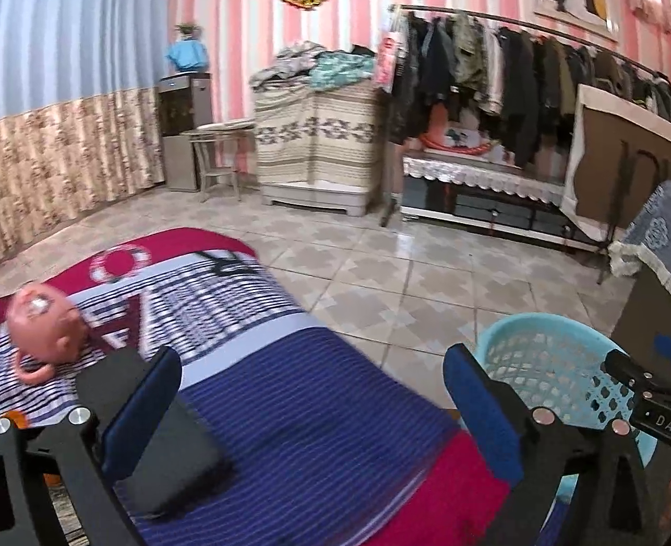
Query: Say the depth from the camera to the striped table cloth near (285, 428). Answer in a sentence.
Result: In camera coordinates, the striped table cloth near (285, 428) has a depth of 21.5 centimetres.
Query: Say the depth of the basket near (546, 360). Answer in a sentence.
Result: In camera coordinates, the basket near (546, 360) has a depth of 35.7 centimetres.
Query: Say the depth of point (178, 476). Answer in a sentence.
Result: In camera coordinates, point (178, 476) has a depth of 15.8 centimetres.
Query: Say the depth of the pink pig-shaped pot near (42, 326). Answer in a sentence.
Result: In camera coordinates, the pink pig-shaped pot near (42, 326) has a depth of 19.8 centimetres.
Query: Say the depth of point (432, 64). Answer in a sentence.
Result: In camera coordinates, point (432, 64) has a depth of 138.3 centimetres.
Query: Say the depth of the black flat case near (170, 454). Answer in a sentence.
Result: In camera coordinates, the black flat case near (170, 454) has a depth of 17.0 centimetres.
